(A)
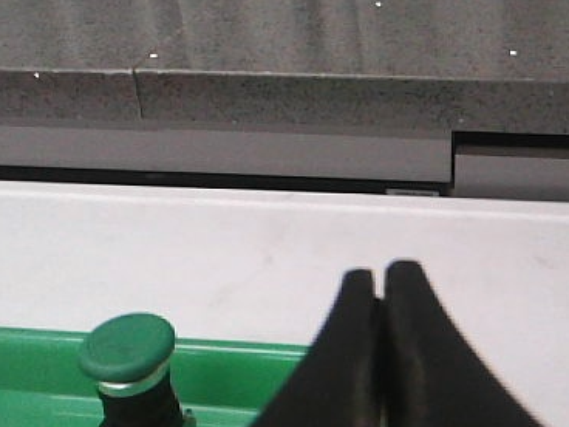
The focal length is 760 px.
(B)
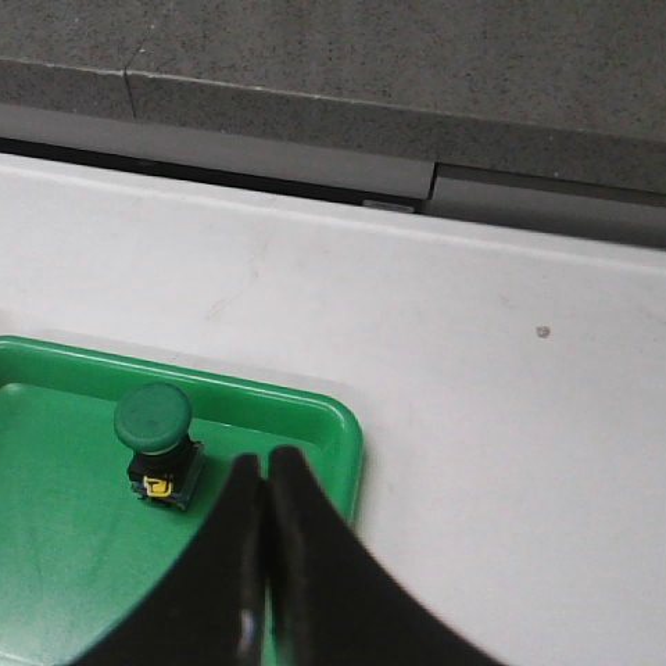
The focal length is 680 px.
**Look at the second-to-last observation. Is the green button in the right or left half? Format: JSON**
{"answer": "left"}

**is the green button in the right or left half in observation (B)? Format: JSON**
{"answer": "left"}

